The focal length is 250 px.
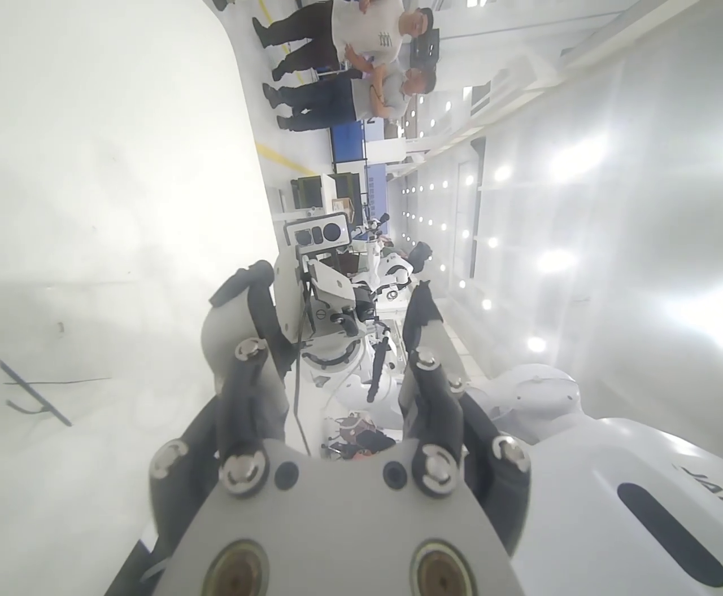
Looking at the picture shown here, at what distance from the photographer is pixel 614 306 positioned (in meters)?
3.45

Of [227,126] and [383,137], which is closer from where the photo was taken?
[227,126]

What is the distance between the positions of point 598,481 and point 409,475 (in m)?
0.36

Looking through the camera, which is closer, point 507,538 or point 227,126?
point 507,538

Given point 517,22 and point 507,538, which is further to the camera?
point 517,22

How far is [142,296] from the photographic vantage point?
0.27 meters

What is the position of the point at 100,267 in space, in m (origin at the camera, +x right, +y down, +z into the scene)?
(-0.226, -0.026, 0.231)

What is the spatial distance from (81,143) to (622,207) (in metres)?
5.03

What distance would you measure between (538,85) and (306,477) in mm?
5943

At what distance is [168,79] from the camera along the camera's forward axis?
0.33 meters

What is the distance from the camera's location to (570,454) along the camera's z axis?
0.987 feet

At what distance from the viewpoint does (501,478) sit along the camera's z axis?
0.217ft

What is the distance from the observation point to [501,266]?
5.09m

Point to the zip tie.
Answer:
(26, 384)

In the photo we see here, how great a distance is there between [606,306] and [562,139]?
262.0 centimetres

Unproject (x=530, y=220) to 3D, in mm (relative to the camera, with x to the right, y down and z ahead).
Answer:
(3233, -1344, 4468)

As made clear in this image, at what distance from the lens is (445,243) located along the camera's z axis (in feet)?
21.76

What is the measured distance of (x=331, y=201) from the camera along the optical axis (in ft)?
7.25
